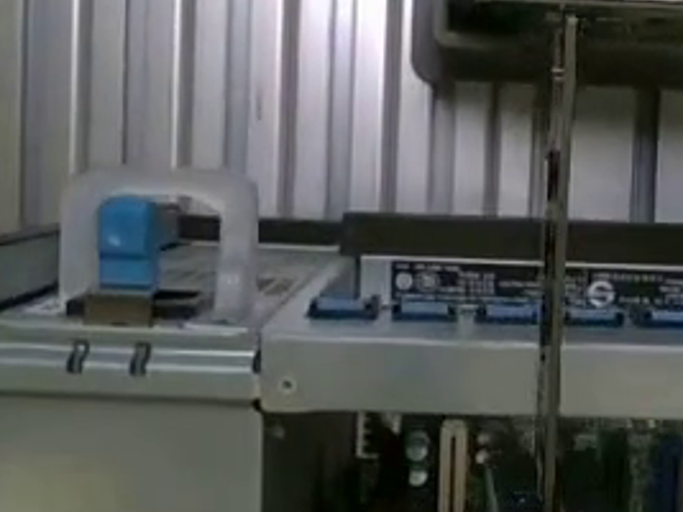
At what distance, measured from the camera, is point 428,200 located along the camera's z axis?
0.386 metres

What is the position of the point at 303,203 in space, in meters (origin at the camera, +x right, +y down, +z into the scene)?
(-0.014, -0.020, 0.391)

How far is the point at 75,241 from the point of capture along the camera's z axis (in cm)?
25.9

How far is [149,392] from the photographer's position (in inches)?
9.13

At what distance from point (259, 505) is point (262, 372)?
3.2cm

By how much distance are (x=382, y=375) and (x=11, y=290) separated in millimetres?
96

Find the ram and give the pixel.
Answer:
(553, 288)

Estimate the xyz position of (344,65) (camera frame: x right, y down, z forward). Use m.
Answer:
(0.001, -0.073, 0.384)

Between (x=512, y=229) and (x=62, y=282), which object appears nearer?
(x=62, y=282)

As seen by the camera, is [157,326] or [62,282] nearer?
[157,326]

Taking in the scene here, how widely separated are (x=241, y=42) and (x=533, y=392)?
21.6 cm

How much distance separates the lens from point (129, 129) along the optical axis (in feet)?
1.297

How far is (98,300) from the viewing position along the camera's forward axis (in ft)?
0.781

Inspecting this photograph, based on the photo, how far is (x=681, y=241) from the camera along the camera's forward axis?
0.367 meters

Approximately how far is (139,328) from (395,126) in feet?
0.575

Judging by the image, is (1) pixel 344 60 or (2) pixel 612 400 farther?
(1) pixel 344 60

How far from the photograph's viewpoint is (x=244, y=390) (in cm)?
22.9

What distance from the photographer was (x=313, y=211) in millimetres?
391
